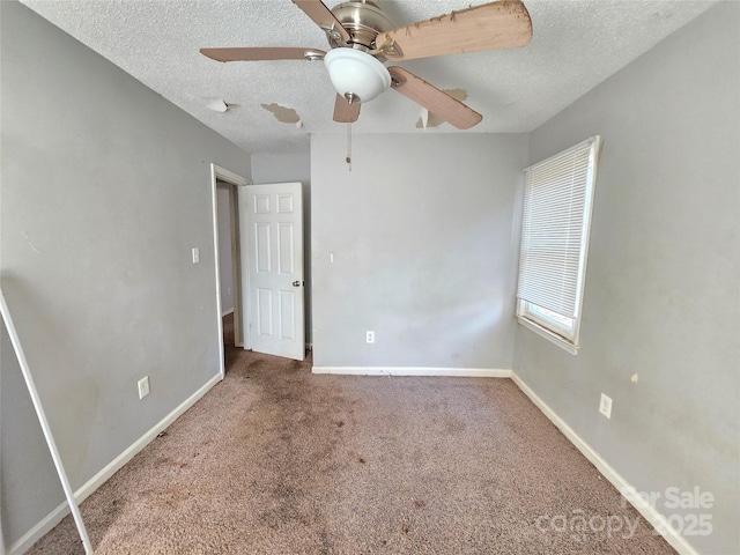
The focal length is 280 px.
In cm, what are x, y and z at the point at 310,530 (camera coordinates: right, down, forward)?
(-28, 118, 128)

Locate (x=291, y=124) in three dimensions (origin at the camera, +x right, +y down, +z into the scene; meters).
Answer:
(-0.67, -1.31, 2.35)

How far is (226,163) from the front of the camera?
270 cm

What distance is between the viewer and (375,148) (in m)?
2.55

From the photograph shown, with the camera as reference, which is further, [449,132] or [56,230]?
[449,132]

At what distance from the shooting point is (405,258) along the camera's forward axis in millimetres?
2666

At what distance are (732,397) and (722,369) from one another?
3.9 inches

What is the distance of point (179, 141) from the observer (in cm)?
207

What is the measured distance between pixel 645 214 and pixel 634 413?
1035mm

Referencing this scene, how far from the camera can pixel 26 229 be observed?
1176 millimetres

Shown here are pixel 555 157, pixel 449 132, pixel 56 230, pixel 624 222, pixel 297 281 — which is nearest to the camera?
pixel 56 230

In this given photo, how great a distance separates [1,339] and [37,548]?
0.94 meters

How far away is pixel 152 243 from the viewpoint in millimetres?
1830

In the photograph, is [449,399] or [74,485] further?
[449,399]

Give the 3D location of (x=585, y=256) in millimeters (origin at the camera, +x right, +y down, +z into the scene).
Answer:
(1390, -138, 1777)

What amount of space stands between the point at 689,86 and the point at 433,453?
89.4 inches

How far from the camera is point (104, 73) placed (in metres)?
1.50

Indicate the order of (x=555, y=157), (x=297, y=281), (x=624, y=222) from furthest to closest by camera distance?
(x=297, y=281), (x=555, y=157), (x=624, y=222)

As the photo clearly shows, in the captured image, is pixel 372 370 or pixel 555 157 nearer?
pixel 555 157

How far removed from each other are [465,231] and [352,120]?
1.52 meters

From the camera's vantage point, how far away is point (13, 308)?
115 centimetres

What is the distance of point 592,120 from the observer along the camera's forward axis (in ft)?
5.71

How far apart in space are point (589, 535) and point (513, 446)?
55 centimetres
